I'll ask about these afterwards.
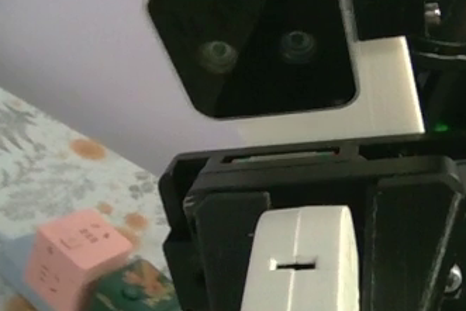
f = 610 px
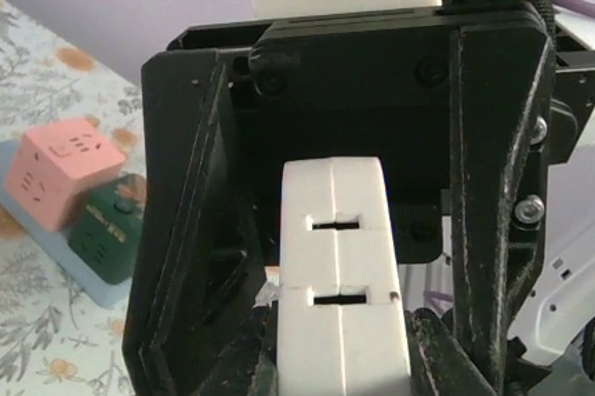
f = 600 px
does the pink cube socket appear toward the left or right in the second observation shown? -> left
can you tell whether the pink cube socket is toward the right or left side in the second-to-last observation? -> left
